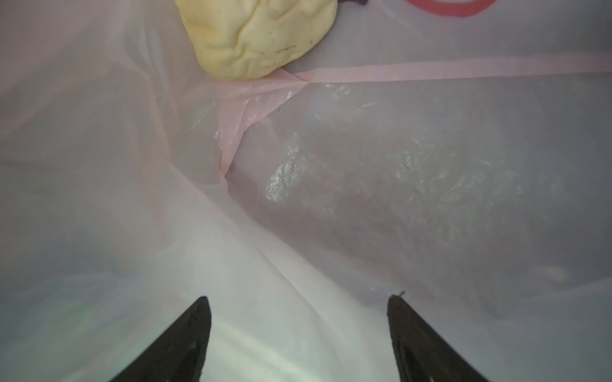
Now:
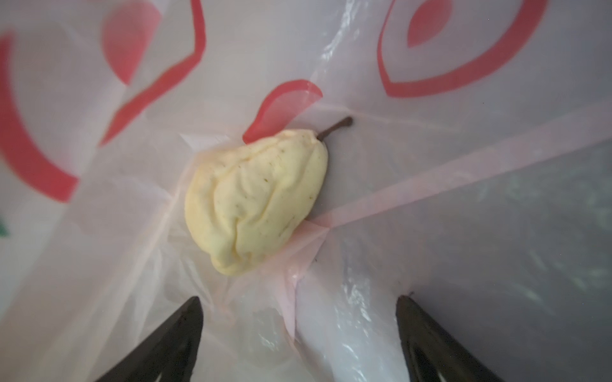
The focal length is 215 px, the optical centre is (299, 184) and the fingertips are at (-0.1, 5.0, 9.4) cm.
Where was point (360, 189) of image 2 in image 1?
[350, 60]
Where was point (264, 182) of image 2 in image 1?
out of view
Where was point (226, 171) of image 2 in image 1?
out of view
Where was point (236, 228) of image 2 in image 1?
[255, 9]
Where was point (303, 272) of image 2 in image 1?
[261, 117]
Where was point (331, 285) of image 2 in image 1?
[287, 132]
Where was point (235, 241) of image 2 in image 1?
[246, 23]
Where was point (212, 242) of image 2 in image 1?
[226, 7]
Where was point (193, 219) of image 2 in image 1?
out of view
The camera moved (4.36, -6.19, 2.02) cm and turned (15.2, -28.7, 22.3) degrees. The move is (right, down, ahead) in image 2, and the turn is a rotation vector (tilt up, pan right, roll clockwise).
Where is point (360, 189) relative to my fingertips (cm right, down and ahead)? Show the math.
In image 1: (350, 60)
Lens distortion: small
Without the rotation = (350, 60) rotated by (-15.2, 28.7, -22.3) degrees = (421, 78)
Shift in y = 78 - 189 = -111 px
Pixels from centre = 78 - 184 = -106 px
Depth = (focal length × move down - pixels from centre × move ahead) / shift = (215 × (-6.19) - (-106) × 2.02) / (-111) = (-1330.85 - (-214.12)) / (-111) = -1116.73 / (-111) = 10.1 cm
Right of the camera = (x - centre x) × depth / focal length = (360 - 299) × 10.1 / 215 = 2.9 cm
Down from the camera = (y - centre y) × depth / focal length = (189 - 184) × 10.1 / 215 = 0.2 cm
From the fingertips = (right, down, depth) - fingertips = (2.9, 0.2, 10.1) - (-0.1, 5.0, 9.4) = (3.0, -4.8, 0.7) cm
Between the fingers? no
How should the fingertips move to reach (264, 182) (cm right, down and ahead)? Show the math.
In image 1: out of view, so can't triangulate
Depth by eye ≈ 10.1 cm
Right of the camera = (x - centre x) × depth / focal length = (264 - 299) × 10.1 / 215 = -1.6 cm
Down from the camera = (y - centre y) × depth / focal length = (182 - 184) × 10.1 / 215 = -0.1 cm
From the fingertips = (right, down, depth) - fingertips = (-1.6, -0.1, 10.1) - (-0.1, 5.0, 9.4) = (-1.5, -5.1, 0.7) cm
Between the fingers? no
